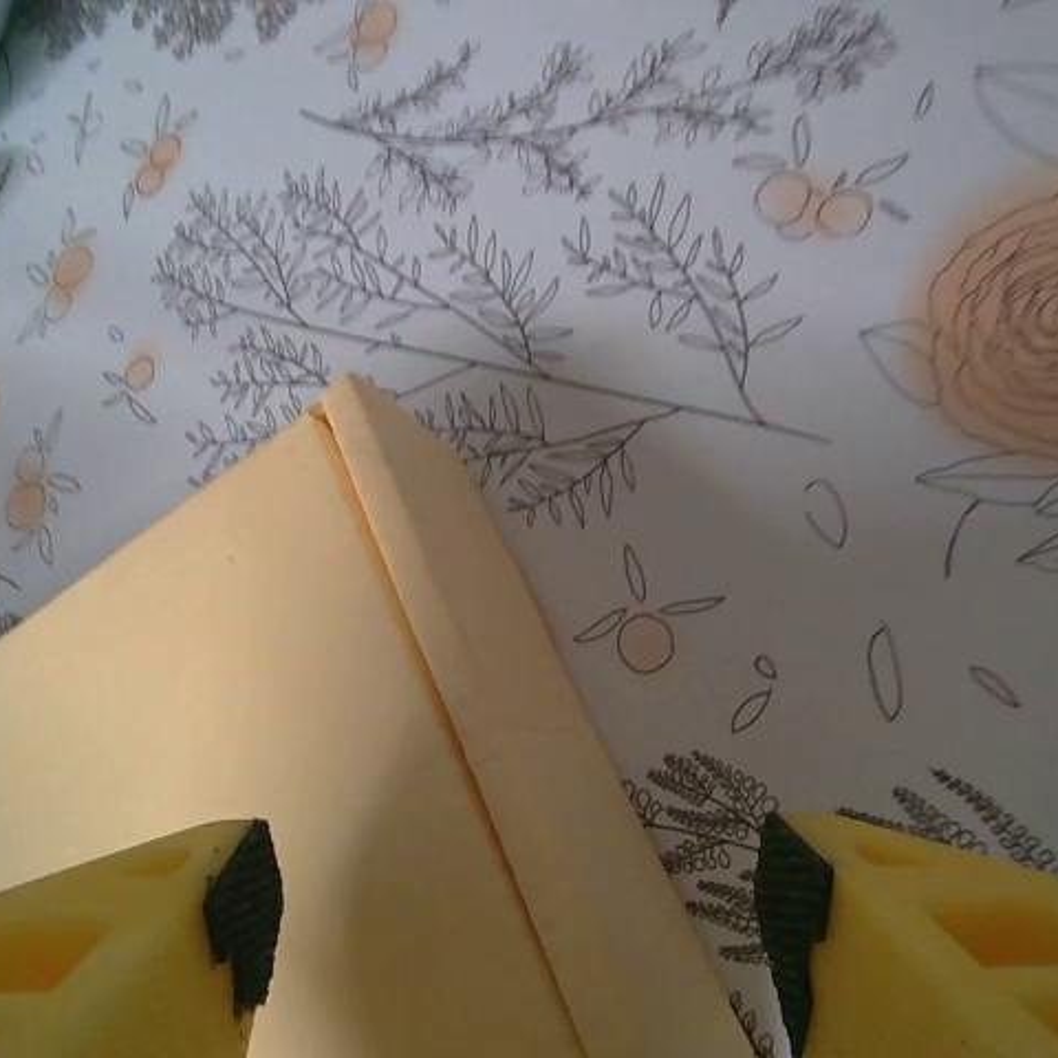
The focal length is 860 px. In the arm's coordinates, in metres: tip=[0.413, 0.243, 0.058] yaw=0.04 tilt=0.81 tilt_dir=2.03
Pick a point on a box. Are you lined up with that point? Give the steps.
Box: pixel (239, 728)
Where the gripper would land if lowered straight down: (519, 856)
Offset right in the picture ≈ -0.039 m
Offset up in the picture ≈ 0.016 m
Picture right, in the arm's axes = (cos(yaw), sin(yaw)) = (cos(0.04), sin(0.04)) = (0.999, 0.040)
Picture up, in the arm's axes = (-sin(yaw), cos(yaw)) = (-0.040, 0.999)
Move = offset right × picture right + offset up × picture up = -0.039 × (0.999, 0.040) + 0.016 × (-0.040, 0.999) = (-0.040, 0.014) m
Goal = tip + move = (0.413, 0.243) + (-0.040, 0.014) = (0.373, 0.257) m
Distance to move = √((-0.040)² + 0.014²) = 0.042 m
Lined up (within 0.02 m)? 0.042 ≥ 0.02, so no
